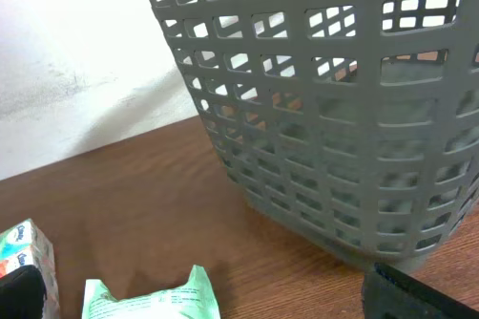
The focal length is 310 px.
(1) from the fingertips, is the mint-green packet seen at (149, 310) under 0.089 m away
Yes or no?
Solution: No.
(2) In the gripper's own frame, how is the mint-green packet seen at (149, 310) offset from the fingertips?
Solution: 0.047 m left; 0.123 m down; 0.092 m forward.
